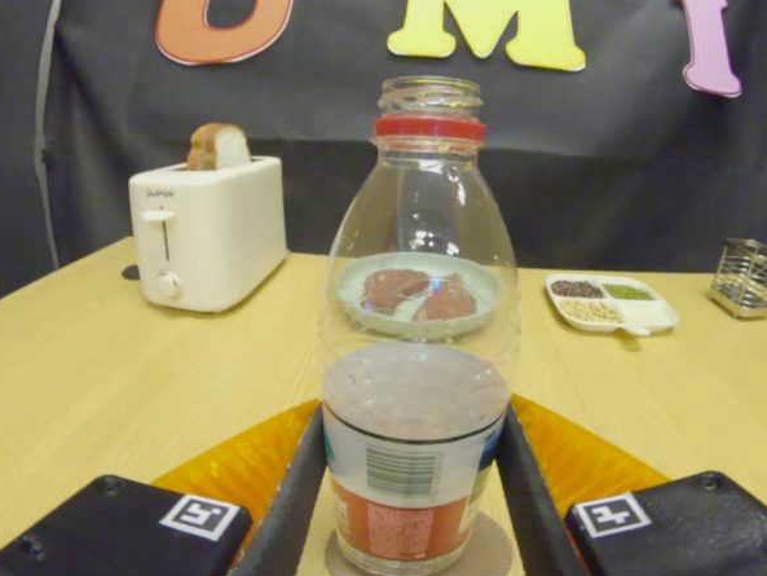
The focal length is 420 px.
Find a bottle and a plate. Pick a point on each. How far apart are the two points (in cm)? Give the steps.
Bottle: pixel (417, 329), depth ≈ 9.7 cm
Plate: pixel (433, 264), depth ≈ 9.8 cm
Offset across the image ≈ 1.8 cm
Depth offset = 9.8 - 9.7 = 0.1 cm
Total distance = √(offset across the image² + depth offset²) = √(1.8² + 0.1²) = 1.8 cm
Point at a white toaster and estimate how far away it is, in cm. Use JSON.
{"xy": [210, 238], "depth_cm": 39.6}
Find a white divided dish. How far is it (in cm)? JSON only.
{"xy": [647, 313], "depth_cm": 42.5}
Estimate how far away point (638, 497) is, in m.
0.062
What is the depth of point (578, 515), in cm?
6.1
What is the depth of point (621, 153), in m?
0.667
